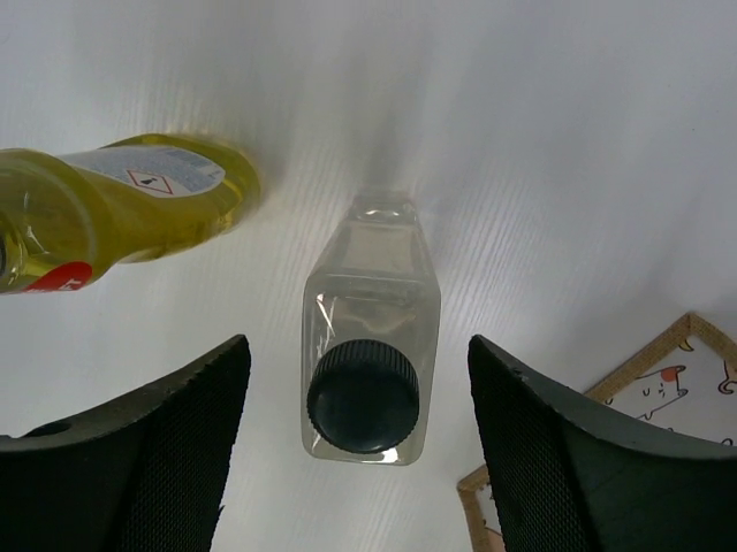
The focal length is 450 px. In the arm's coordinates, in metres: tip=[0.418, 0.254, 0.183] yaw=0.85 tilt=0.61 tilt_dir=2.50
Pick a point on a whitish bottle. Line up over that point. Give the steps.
Whitish bottle: pixel (371, 277)
Going straight down, the gripper lands at: (357, 340)
Offset right in the image ≈ 0.003 m
Offset up in the image ≈ 0.020 m
Image right, in the arm's axes = (cos(yaw), sin(yaw)) = (cos(0.85), sin(0.85)) = (0.660, 0.751)
Image up, in the arm's axes = (-sin(yaw), cos(yaw)) = (-0.751, 0.660)
Move = offset right × image right + offset up × image up = 0.003 × (0.660, 0.751) + 0.020 × (-0.751, 0.660) = (-0.013, 0.015) m
New position = tip + move = (0.418, 0.254) + (-0.013, 0.015) = (0.405, 0.269) m
Distance to move = √((-0.013)² + 0.015²) = 0.01985 m
Lined up before the move (within 0.02 m)? 0.01985 < 0.02, so yes
